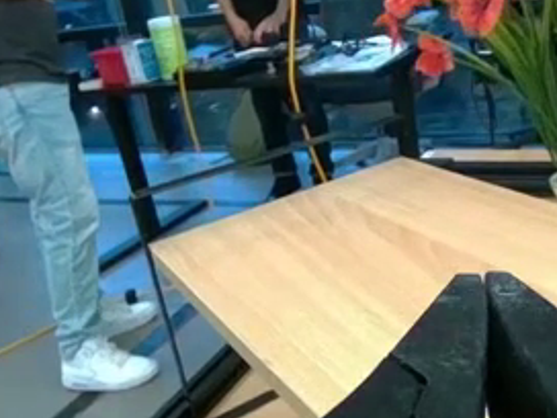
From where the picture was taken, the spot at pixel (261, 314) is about 0.32m away.
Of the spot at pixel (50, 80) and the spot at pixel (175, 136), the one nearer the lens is the spot at pixel (50, 80).
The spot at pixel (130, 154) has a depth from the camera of 3.09m.
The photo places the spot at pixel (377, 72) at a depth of 2.00m.
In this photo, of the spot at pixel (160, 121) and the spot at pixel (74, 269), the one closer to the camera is the spot at pixel (74, 269).
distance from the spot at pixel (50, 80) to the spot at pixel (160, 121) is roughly 2.08m
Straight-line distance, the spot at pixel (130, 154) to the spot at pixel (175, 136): 0.75m.
